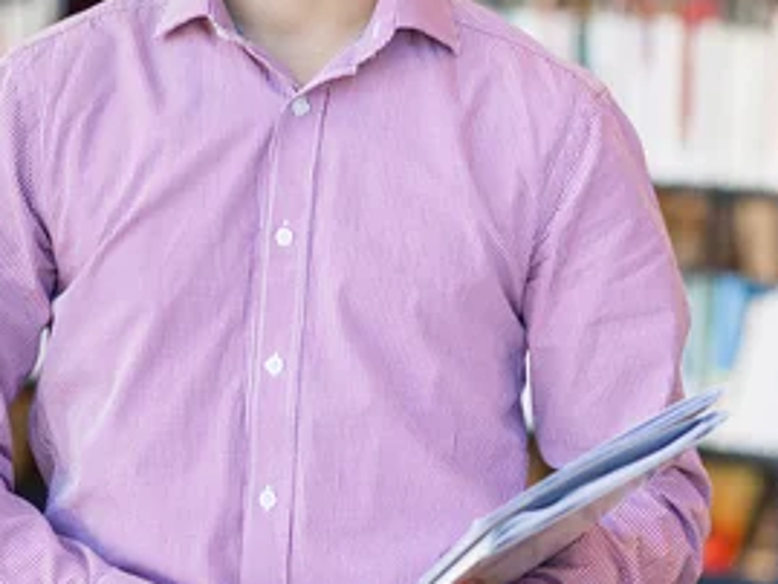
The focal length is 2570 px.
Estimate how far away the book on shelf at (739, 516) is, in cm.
510.9
